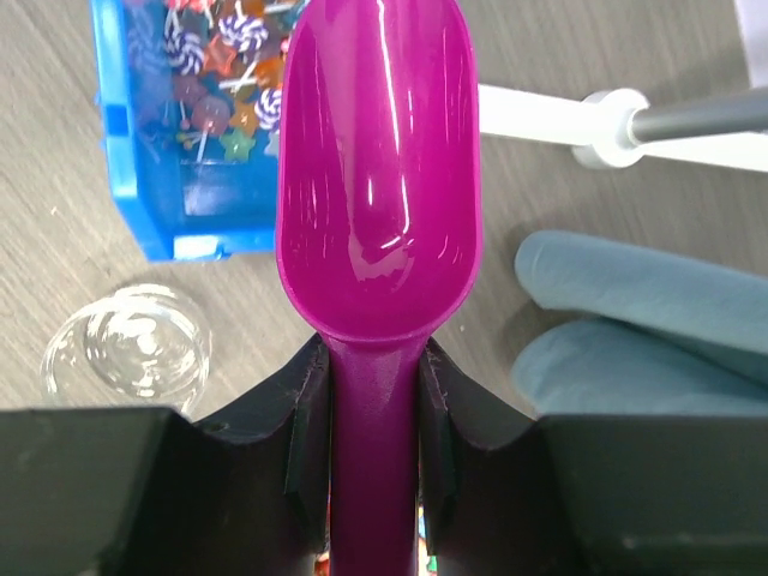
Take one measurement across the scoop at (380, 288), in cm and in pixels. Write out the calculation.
Real size: about 4.8 cm
Edge pixels: (286, 288), (469, 288)
Apparent size = 469 - 286 = 183 px
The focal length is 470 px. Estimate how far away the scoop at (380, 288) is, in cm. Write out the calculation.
Depth = focal length * real size / apparent size = 470 * 4.8 / 183 = 12.3 cm
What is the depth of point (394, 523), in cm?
12.2
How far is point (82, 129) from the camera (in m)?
0.277
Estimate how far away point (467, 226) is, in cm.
12.7
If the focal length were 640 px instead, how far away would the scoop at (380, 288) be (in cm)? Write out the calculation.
Depth = focal length * real size / apparent size = 640 * 4.8 / 183 = 16.8 cm
